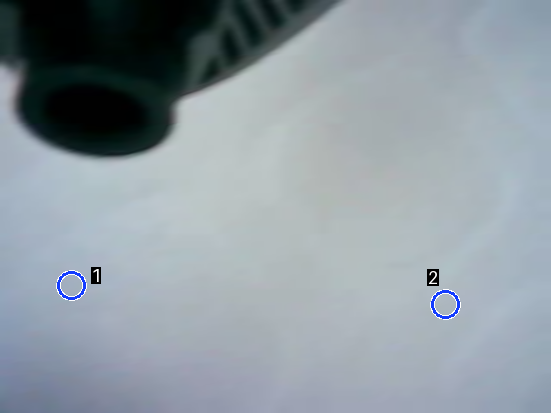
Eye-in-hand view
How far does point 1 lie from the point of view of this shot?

around 8.8 inches

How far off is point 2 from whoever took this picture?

around 9.3 inches

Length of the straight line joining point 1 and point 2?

around 8.7 inches

